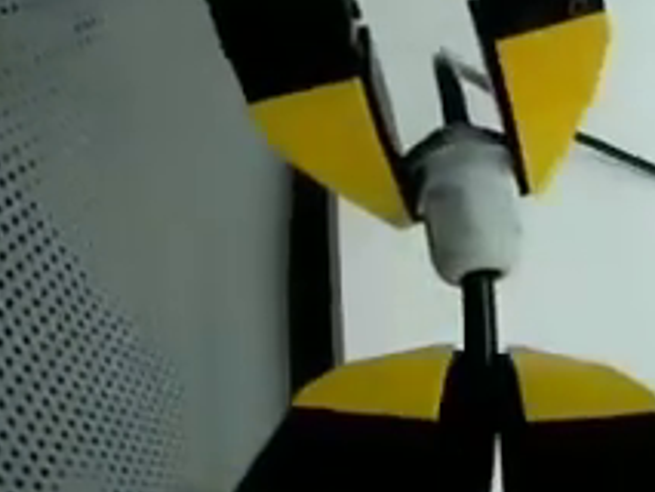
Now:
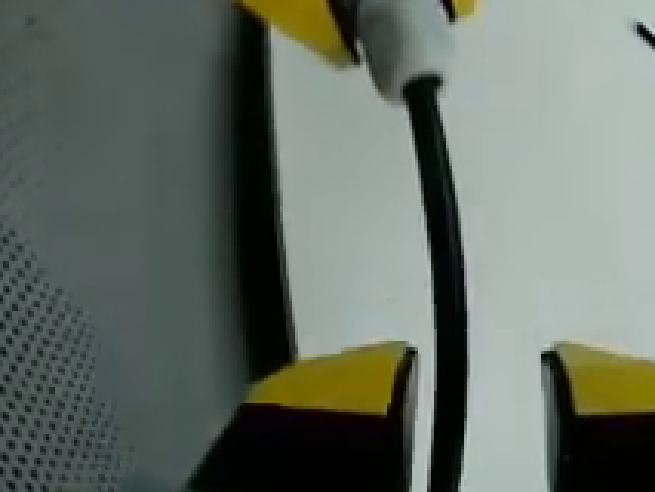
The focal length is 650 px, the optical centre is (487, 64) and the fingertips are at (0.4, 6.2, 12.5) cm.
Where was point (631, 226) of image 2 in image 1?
out of view
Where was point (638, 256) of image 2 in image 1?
out of view
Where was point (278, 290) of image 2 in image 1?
[327, 295]
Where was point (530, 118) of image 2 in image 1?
[588, 167]
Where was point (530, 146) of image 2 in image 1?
[586, 195]
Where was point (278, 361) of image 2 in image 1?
[325, 360]
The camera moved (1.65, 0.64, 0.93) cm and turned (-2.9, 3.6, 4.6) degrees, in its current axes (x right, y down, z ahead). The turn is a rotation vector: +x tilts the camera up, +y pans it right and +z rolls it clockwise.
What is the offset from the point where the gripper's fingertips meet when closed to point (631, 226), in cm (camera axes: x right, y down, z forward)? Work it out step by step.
Match in image 1: out of view, so can't triangulate
Depth by eye ≈ 36.2 cm
Right of the camera ≈ 8.4 cm
Down from the camera ≈ 9.4 cm
From the fingertips = (right, down, depth) − fingertips = (8.4, 9.4, 36.2) − (0.4, 6.2, 12.5) = (8.0, 3.2, 23.7) cm
Between the fingers? no
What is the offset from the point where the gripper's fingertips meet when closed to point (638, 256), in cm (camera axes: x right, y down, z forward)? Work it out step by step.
Match in image 1: out of view, so can't triangulate
Depth by eye ≈ 34.9 cm
Right of the camera ≈ 8.5 cm
Down from the camera ≈ 10.9 cm
From the fingertips = (right, down, depth) − fingertips = (8.5, 10.9, 34.9) − (0.4, 6.2, 12.5) = (8.1, 4.7, 22.4) cm
Between the fingers? no
